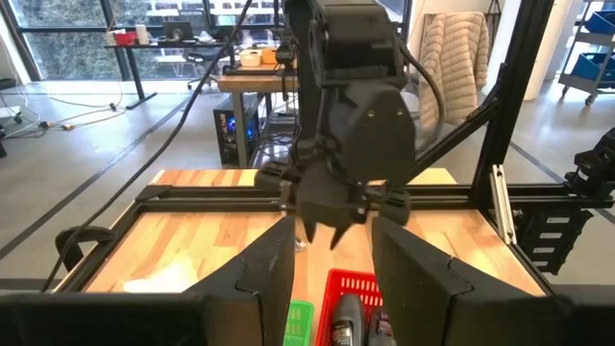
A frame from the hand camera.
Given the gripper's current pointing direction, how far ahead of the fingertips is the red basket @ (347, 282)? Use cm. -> 27.1
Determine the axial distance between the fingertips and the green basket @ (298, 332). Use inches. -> 7.5
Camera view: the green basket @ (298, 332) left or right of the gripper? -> left
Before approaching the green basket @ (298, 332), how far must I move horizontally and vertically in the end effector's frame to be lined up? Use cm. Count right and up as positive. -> (-2.4, -24.8)
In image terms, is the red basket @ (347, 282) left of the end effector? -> No
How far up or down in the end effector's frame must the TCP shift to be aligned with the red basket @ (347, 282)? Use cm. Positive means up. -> -23.9
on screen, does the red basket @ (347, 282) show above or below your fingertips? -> Below
